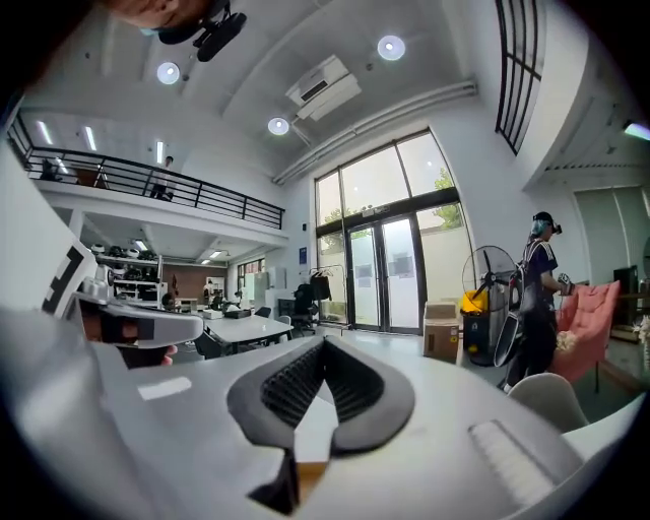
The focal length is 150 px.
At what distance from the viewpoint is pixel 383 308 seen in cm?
305.2

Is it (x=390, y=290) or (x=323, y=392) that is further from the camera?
(x=390, y=290)

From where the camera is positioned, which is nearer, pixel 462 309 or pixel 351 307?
pixel 462 309

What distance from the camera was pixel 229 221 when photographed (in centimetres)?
333.6

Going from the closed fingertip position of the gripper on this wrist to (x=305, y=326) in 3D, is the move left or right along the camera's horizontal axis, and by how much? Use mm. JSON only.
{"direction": "left", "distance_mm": 436}

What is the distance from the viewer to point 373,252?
10.913ft

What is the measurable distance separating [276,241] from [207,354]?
12.285 feet

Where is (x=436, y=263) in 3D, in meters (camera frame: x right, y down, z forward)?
(2.098, 0.054, 2.494)

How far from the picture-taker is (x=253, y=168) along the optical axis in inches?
164.98

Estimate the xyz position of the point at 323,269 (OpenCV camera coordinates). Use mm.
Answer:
(-11, 229, 3870)

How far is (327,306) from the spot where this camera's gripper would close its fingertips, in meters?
4.06

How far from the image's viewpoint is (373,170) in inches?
136.26

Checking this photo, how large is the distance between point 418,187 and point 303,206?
3135 millimetres

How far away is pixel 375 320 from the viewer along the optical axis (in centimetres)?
313.7

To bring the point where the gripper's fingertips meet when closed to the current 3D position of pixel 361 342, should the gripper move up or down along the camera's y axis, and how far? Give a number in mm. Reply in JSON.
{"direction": "down", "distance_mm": 1471}

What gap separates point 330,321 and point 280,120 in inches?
206.27

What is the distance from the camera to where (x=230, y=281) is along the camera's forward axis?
638.1cm

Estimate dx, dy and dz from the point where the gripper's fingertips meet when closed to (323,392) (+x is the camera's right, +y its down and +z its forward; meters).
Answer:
(0.003, 1.316, 1.196)

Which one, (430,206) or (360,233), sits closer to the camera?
(430,206)

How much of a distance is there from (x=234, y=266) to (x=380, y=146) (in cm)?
715.7

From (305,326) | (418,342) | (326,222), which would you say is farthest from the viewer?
(326,222)

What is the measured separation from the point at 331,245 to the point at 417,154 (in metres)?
3.08

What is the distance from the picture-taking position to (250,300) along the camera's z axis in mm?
6033

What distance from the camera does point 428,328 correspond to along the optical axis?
1792mm

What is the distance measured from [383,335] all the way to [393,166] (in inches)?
150.13

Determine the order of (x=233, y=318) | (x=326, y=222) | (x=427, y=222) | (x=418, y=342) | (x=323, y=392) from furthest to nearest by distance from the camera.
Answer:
(x=326, y=222) > (x=427, y=222) > (x=418, y=342) > (x=233, y=318) > (x=323, y=392)

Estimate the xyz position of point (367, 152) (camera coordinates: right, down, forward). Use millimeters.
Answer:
(1160, -2897, 3541)
